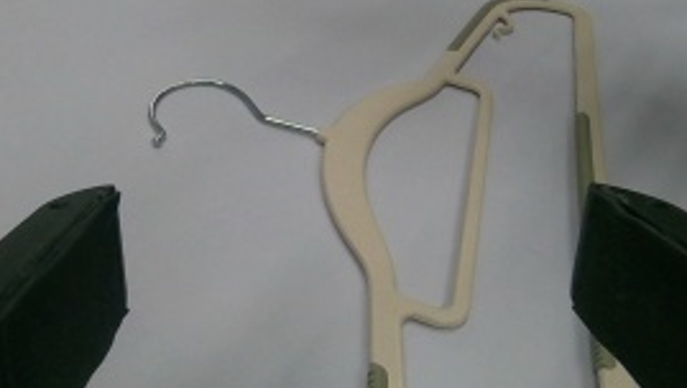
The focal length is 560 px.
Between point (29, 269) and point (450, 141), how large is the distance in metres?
0.22

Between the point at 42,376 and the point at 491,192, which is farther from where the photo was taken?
the point at 491,192

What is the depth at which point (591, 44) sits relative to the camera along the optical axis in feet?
1.17

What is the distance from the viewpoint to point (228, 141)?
0.24m

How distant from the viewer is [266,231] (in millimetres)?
210

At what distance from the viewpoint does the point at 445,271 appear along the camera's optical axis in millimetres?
215

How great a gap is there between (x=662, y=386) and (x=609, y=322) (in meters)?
0.01

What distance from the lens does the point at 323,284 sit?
19.9 centimetres

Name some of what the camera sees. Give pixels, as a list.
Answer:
- hanger (363, 149)

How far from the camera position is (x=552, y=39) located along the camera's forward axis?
14.07 inches

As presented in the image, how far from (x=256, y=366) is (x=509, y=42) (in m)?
0.26

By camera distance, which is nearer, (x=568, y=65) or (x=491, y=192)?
(x=491, y=192)

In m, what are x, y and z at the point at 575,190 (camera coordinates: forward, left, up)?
(0.262, -0.105, 0.002)

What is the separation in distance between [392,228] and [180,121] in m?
0.10

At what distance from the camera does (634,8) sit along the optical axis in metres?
0.41

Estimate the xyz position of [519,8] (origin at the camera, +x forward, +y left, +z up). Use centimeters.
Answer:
(37.7, -11.6, 12.3)

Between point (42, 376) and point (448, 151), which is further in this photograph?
point (448, 151)

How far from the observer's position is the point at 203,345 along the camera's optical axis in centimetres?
17.4
